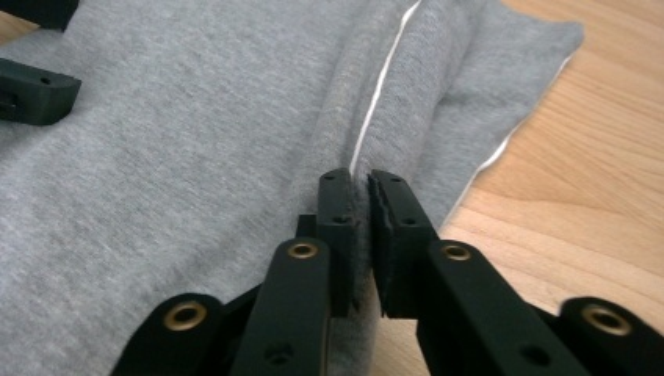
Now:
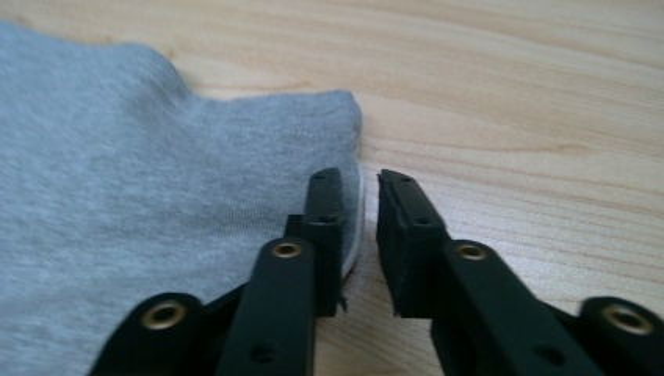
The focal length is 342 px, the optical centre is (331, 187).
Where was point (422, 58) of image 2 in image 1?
[631, 41]
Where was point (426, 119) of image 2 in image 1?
[634, 80]
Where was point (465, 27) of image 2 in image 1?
out of view
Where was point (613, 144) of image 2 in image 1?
out of view
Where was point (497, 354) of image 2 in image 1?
on the gripper
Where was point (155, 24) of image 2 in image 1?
out of view
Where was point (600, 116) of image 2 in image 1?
out of view
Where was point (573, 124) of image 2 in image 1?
out of view
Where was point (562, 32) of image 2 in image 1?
out of view
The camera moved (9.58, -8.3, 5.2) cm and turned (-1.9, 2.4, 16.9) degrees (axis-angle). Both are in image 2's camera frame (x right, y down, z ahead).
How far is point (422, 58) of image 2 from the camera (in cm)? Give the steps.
Match in image 1: (631, 41)
Lens distortion: small
Corrected for the turn = (631, 41) rotated by (1.9, -2.4, -16.9) degrees = (557, -46)
Shift in x = 557 − 422 = 135 px
Pixels from centre = 557 − 331 = 226 px
Depth = (focal length × move right − pixels from centre × move ahead) ÷ shift = (342 × 9.58 − 226 × 5.2) ÷ 135 = (3276.36 − 1175.2) ÷ 135 = 2101.16 ÷ 135 = 15.6 cm
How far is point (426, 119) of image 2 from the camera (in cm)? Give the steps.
Match in image 1: (634, 80)
Lens distortion: small
Corrected for the turn = (634, 80) rotated by (1.9, -2.4, -16.9) degrees = (569, -9)
Shift in x = 569 − 426 = 143 px
Pixels from centre = 569 − 331 = 238 px
Depth = (focal length × move right − pixels from centre × move ahead) ÷ shift = (342 × 9.58 − 238 × 5.2) ÷ 143 = (3276.36 − 1237.6) ÷ 143 = 2038.76 ÷ 143 = 14.3 cm
